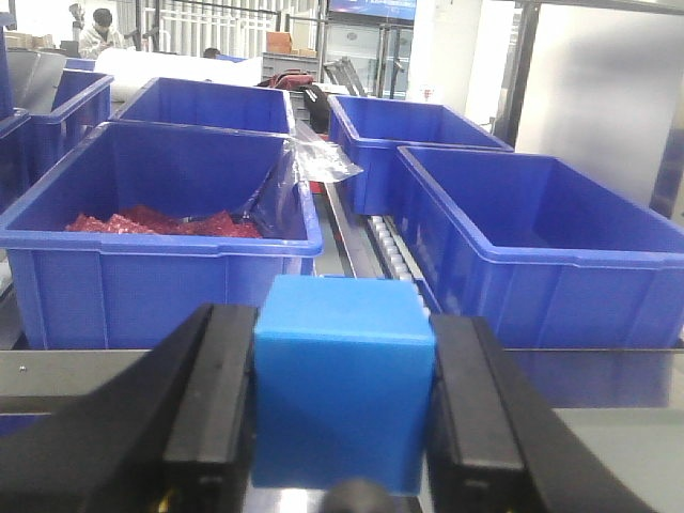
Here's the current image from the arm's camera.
The estimated depth of the blue block at column 345, row 394 from the camera is 10.1 cm.
The estimated depth of the spot at column 584, row 167 from the camera is 122.6 cm.
The estimated depth of the spot at column 137, row 151 from the camera is 101.2 cm.
The estimated depth of the spot at column 548, row 185 from the camera is 109.3 cm.
